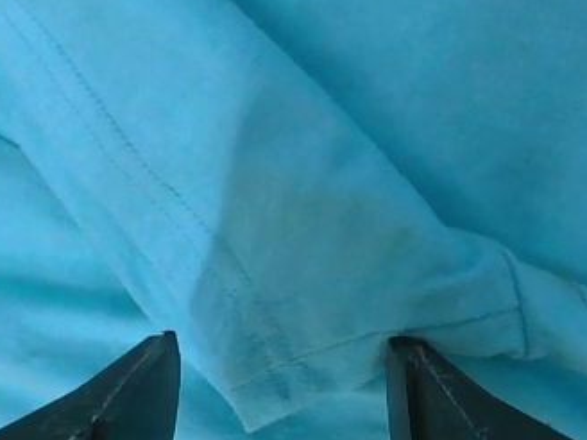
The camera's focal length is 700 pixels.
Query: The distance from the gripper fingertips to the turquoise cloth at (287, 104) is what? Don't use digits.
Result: two inches
